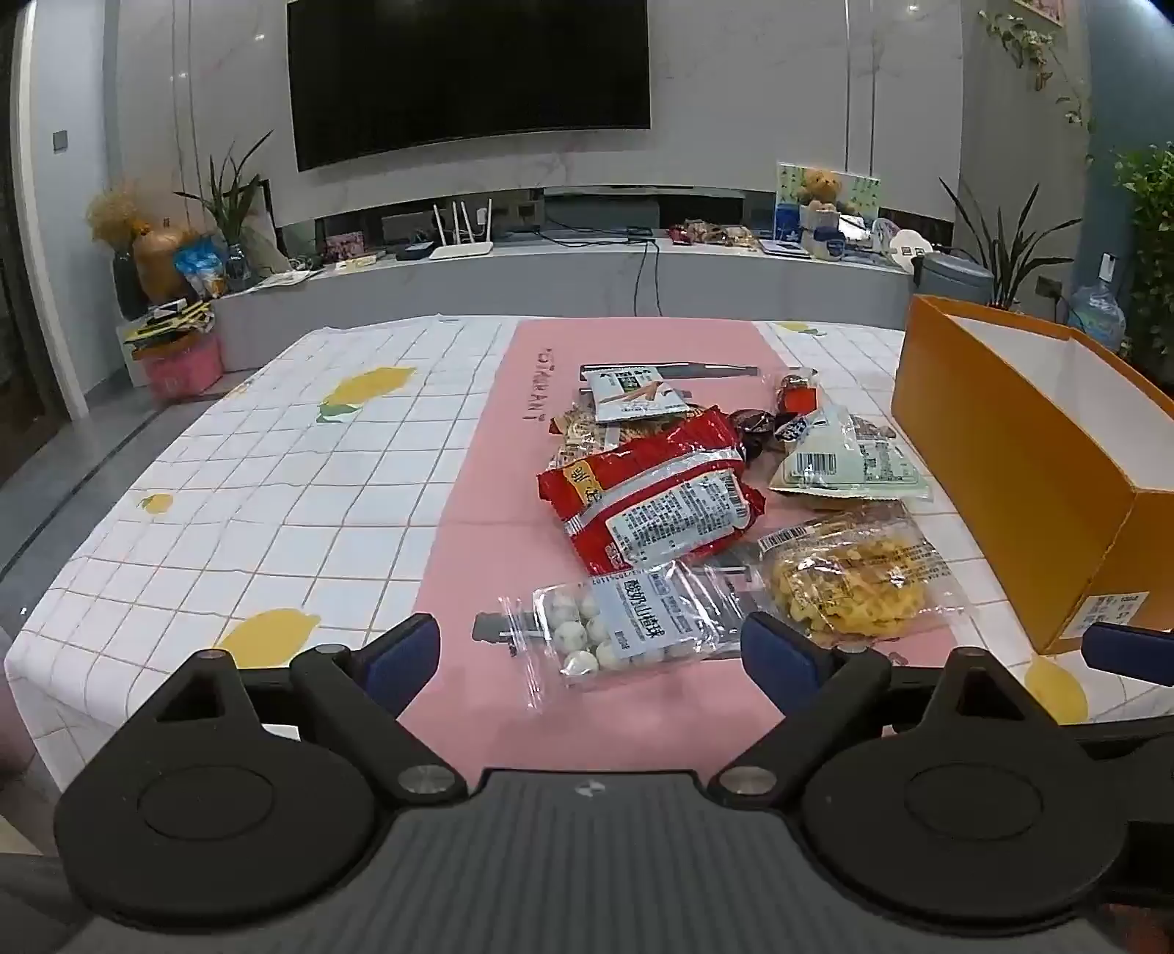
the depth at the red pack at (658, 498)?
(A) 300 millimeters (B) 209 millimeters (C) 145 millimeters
(A)
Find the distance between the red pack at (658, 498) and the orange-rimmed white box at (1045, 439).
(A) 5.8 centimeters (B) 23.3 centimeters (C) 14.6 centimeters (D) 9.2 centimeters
(B)
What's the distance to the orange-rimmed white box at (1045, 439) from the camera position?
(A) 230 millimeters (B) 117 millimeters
(A)
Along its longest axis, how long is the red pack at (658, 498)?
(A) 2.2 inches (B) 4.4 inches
(B)
